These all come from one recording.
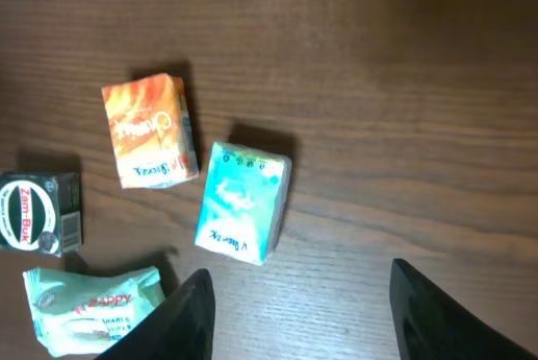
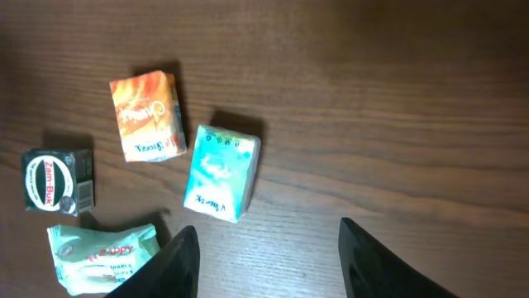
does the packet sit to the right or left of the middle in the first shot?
left

